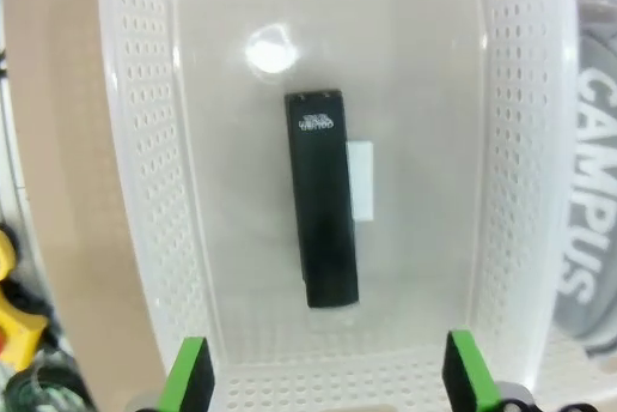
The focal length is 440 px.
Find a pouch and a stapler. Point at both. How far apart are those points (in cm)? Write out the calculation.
Pouch: pixel (614, 235), depth ≈ 22.2 cm
Stapler: pixel (322, 199), depth ≈ 21.9 cm
Difference across the image ≈ 17.7 cm
Depth difference = 22.2 - 21.9 = 0.3 cm
Total distance = sqrt(difference across the image^2 + depth difference^2) = sqrt(17.7^2 + 0.3^2) = 17.7 cm
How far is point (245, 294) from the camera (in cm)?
28.8
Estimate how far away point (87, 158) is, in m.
0.253
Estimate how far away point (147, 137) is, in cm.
20.2
